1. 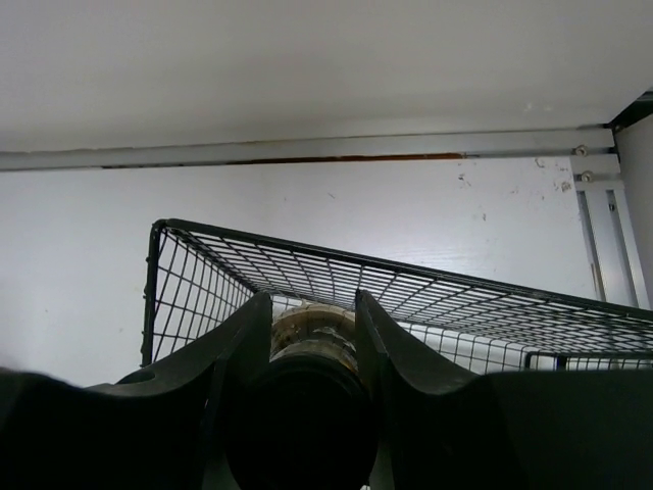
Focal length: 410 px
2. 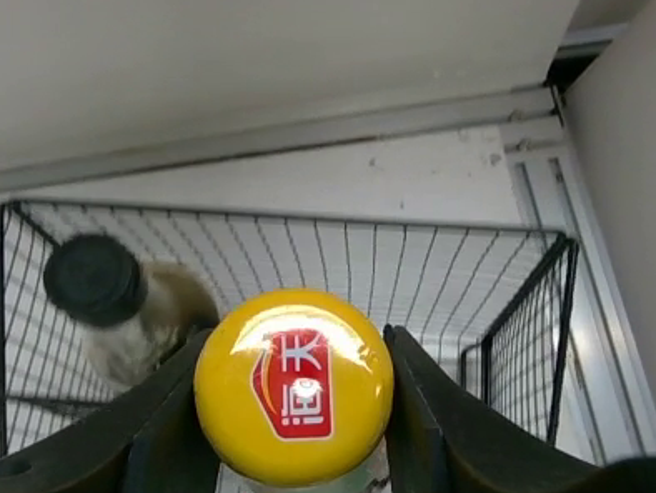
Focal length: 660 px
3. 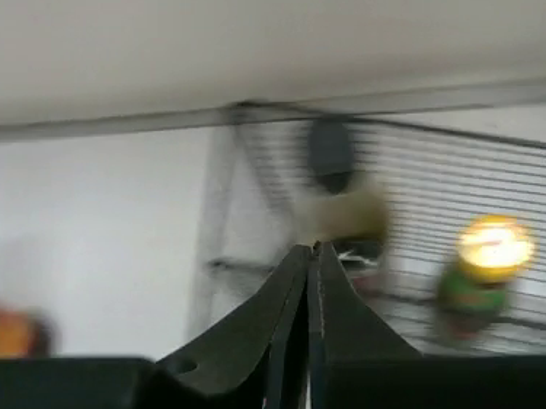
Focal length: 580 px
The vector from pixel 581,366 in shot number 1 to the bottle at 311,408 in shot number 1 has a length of 34.0 cm.
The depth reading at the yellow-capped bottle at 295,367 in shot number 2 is 11.2 cm.
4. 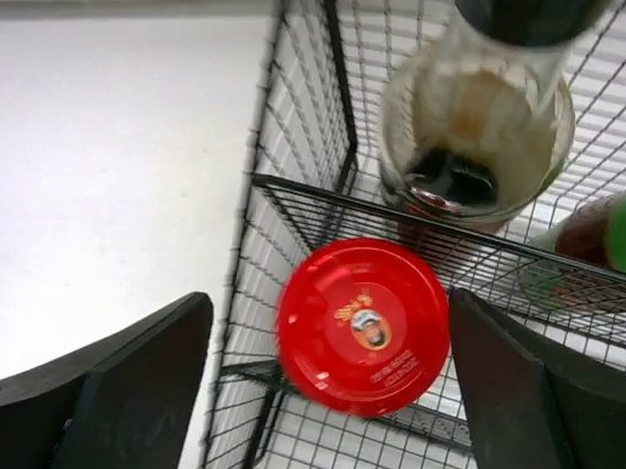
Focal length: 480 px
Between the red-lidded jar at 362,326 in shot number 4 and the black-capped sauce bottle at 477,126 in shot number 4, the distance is 8.3 cm.
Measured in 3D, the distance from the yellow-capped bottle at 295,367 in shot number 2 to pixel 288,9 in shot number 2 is 39.1 cm.
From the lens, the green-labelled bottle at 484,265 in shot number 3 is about 26.6 cm away.
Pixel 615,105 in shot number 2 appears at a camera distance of 54.4 cm.
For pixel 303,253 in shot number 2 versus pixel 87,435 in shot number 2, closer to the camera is pixel 87,435 in shot number 2.
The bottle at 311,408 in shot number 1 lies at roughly 8.0 cm from the camera.
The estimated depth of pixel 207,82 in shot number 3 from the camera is 58.7 cm.
